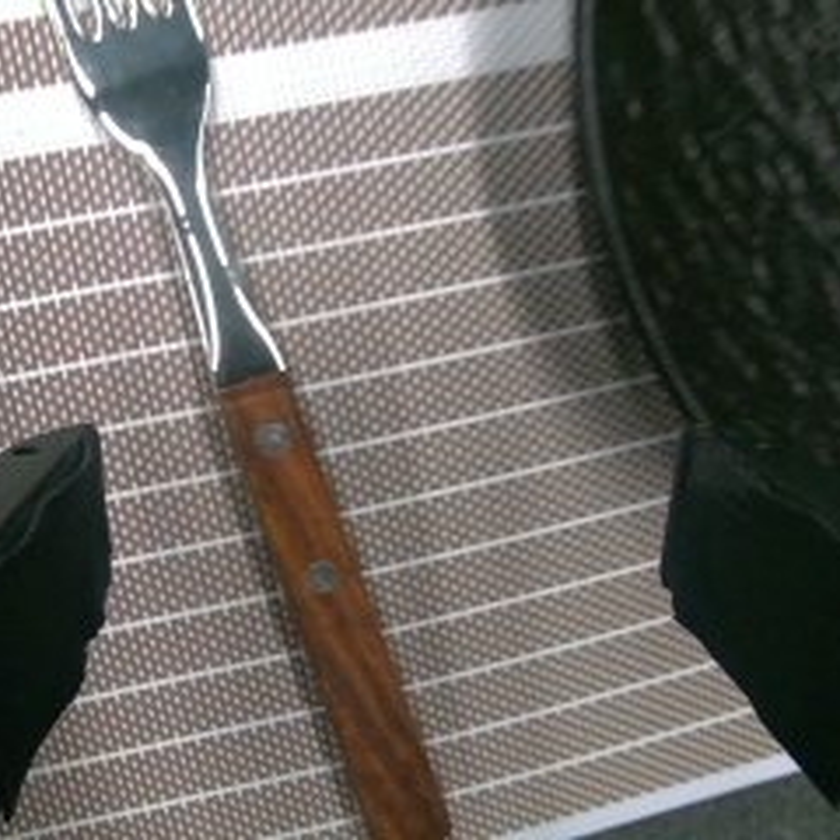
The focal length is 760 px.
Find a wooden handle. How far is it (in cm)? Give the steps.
Location: (397, 792)
Endpoints: (299, 626), (368, 601)
Size in pixels = sqrt((368 - 299)**2 + (626 - 601)**2) = 73 px
Real size ~ 1.4 cm
Depth = focal length * real size / size in pixels = 760 * 1.4 / 73 = 14.6 cm
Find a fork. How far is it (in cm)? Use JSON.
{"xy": [134, 43], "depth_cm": 13.2}
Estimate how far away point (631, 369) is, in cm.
15.3
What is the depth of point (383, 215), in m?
0.14
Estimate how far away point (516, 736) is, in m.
0.16
